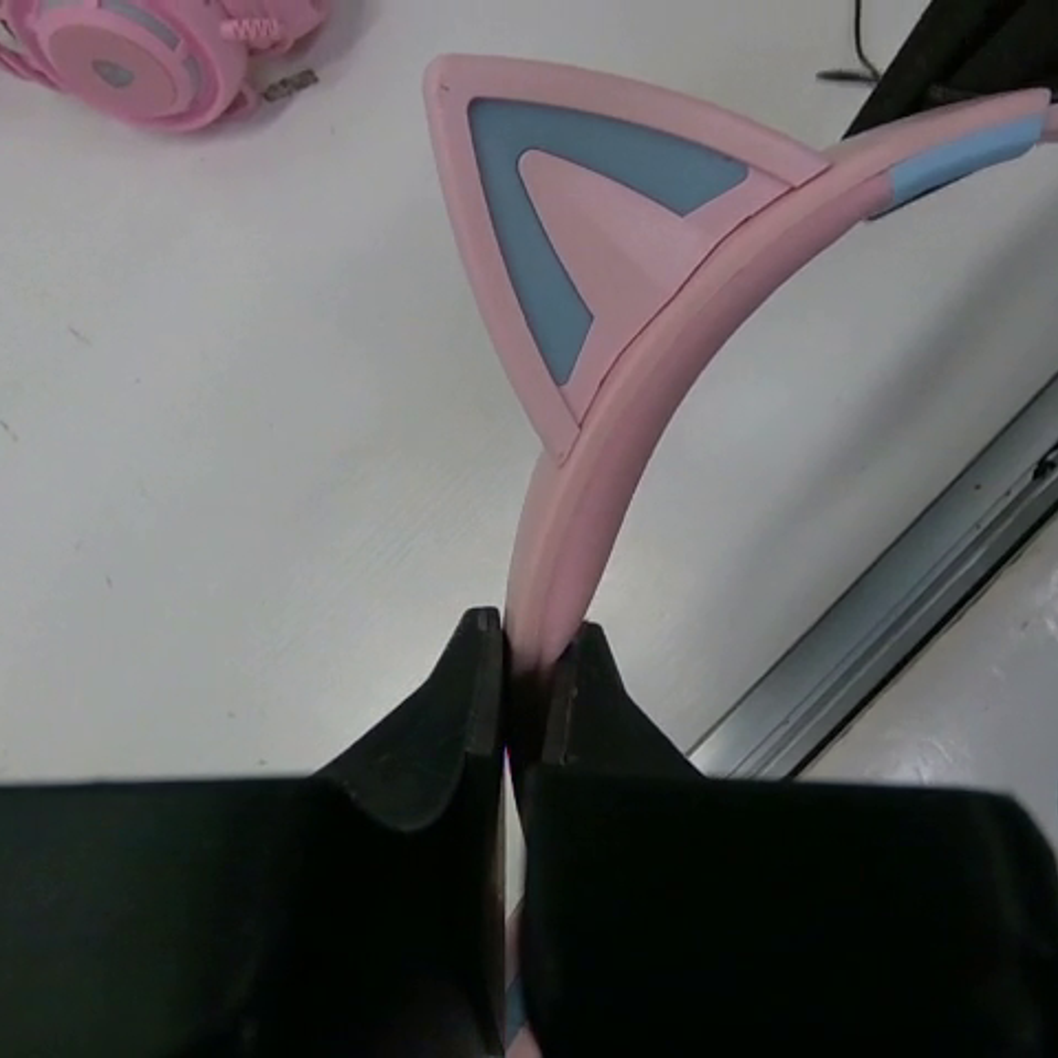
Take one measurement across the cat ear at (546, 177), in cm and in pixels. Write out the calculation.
Actual size ≈ 4.0 cm
Opposite edges: (430, 71), (674, 294)
Size in the image = √((674 − 430)² + (294 − 71)²) = 331 px
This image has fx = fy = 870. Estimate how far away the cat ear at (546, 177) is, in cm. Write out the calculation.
Depth = focal length × actual size ÷ size in the image = 870 × 4.0 ÷ 331 = 10.5 cm
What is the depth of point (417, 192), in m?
0.44
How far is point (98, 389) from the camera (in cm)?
45.9
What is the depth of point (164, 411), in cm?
45.3
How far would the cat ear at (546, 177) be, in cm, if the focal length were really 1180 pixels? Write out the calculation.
Depth = focal length × actual size ÷ size in the image = 1180 × 4.0 ÷ 331 = 14.3 cm
